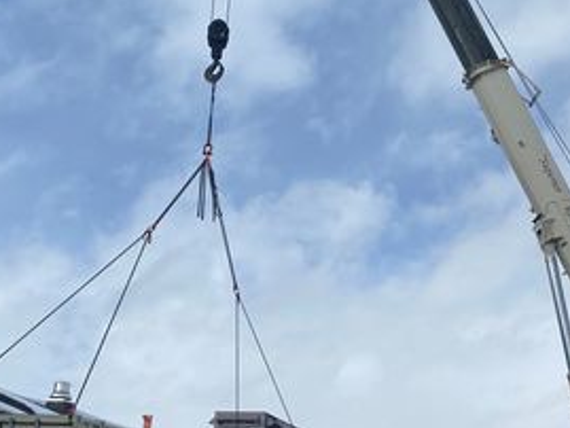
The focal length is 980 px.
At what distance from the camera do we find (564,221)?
56.0 feet

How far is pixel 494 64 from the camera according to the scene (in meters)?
17.9

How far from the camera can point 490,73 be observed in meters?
17.9

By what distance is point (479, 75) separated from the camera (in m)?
18.0

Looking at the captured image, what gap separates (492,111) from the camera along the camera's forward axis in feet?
58.9
